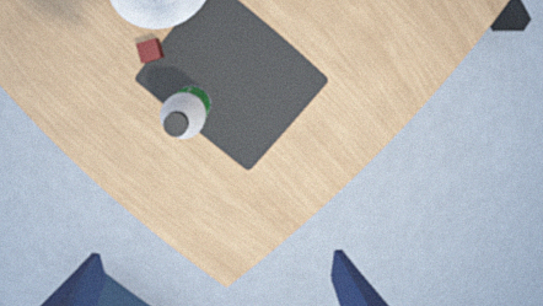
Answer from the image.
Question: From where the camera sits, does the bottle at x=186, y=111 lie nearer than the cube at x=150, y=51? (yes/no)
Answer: yes

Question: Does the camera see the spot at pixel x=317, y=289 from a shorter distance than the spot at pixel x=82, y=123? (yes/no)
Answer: no

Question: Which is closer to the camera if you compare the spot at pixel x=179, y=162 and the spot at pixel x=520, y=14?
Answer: the spot at pixel x=179, y=162

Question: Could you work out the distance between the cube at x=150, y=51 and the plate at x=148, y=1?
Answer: 9.0 cm

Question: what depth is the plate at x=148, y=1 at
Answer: 48.4 cm

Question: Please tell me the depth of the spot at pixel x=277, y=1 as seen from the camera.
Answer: 51.3 cm

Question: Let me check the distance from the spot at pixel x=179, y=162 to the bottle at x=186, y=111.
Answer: 19.6 cm

